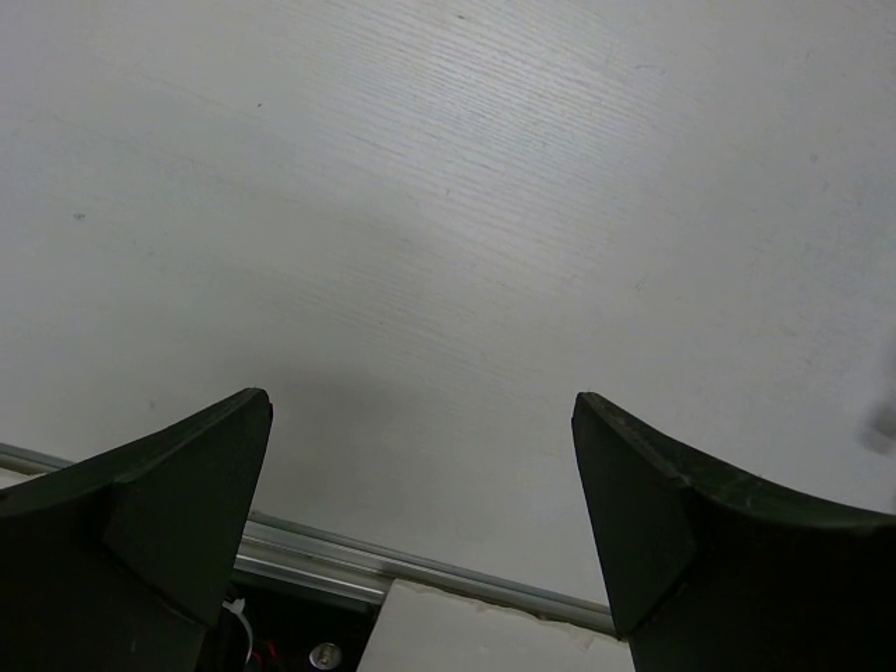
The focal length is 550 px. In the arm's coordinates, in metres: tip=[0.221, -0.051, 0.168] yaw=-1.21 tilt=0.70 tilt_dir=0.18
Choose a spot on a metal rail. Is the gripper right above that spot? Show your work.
Metal rail: pixel (277, 549)
Where the gripper would land: (388, 315)
Gap right in the picture: about -0.070 m
Gap up in the picture: about -0.143 m
Picture right, in the arm's axes = (cos(yaw), sin(yaw)) = (cos(-1.21), sin(-1.21)) = (0.353, -0.936)
Picture up, in the arm's axes = (-sin(yaw), cos(yaw)) = (0.936, 0.353)
Move = gap right * picture right + gap up * picture up = -0.070 * (0.353, -0.936) + (-0.143) * (0.936, 0.353) = (-0.159, 0.015) m
New position = tip + move = (0.221, -0.051) + (-0.159, 0.015) = (0.062, -0.036) m
Distance to move = sqrt((-0.159)^2 + 0.015^2) = 0.160 m
Lined up (within 0.02 m)? 0.160 >= 0.02, so no
